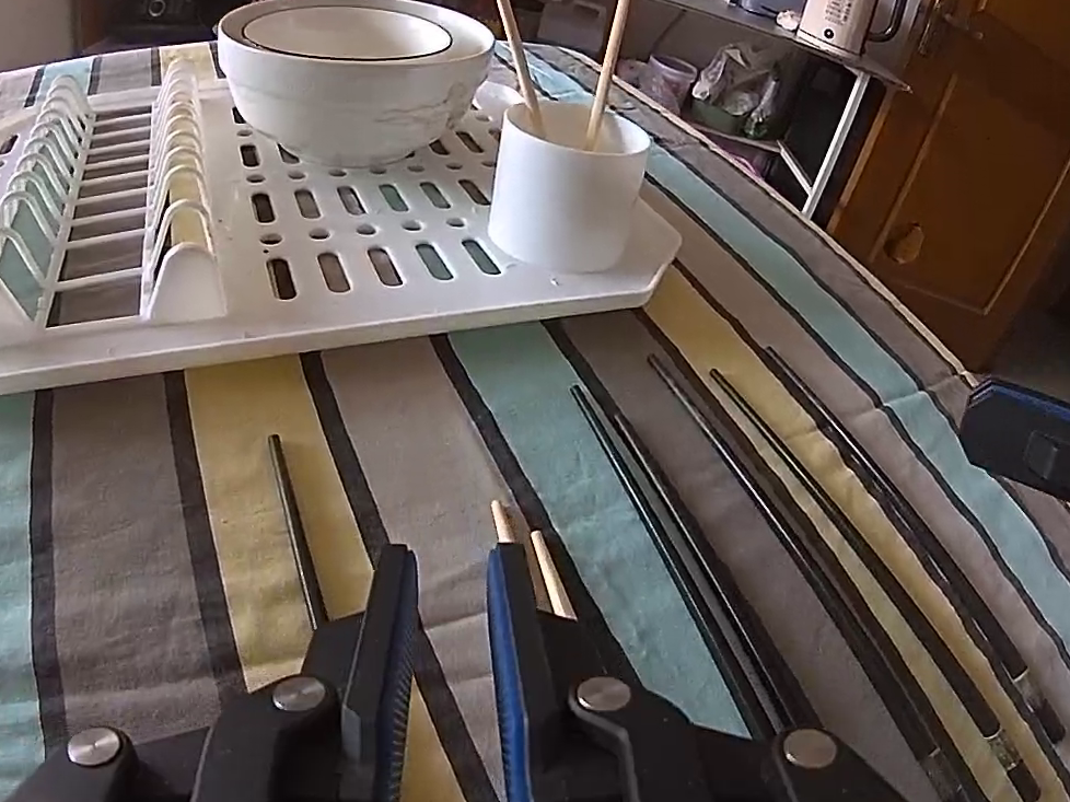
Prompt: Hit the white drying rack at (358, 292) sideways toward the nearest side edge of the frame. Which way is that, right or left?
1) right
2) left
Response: 2)

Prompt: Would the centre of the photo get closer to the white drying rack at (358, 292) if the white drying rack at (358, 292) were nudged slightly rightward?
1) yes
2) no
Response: 1)

